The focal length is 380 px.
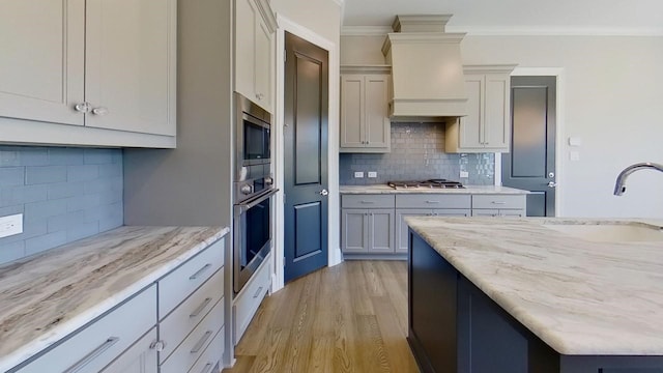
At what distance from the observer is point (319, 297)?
3.36 meters

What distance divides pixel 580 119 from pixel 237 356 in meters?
5.28

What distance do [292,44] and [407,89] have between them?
1635 millimetres

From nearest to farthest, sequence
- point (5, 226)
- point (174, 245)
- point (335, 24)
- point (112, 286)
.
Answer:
point (112, 286) → point (5, 226) → point (174, 245) → point (335, 24)

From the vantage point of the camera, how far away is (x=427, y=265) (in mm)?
2010

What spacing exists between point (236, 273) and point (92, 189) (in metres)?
0.86

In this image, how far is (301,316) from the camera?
295cm

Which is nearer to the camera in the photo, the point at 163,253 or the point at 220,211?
the point at 163,253

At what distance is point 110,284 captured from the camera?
1126 millimetres

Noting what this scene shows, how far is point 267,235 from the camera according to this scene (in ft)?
10.0

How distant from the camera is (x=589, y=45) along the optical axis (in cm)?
522

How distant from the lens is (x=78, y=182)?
176 centimetres

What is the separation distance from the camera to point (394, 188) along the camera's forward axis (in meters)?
4.78

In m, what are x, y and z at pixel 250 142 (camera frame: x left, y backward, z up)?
(0.52, -2.44, 0.28)

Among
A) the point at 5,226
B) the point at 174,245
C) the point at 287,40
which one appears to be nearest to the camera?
the point at 5,226

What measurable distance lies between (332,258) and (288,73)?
2069 mm

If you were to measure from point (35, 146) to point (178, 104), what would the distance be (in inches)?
28.9

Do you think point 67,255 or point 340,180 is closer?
point 67,255

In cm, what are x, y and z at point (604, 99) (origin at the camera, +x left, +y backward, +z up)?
(-374, -521, 118)

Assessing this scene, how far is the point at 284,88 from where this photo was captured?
3.54 metres

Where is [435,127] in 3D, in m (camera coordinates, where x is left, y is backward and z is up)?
(-1.42, -5.19, 0.80)

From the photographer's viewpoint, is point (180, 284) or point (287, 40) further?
point (287, 40)

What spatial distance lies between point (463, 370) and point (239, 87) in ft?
5.94
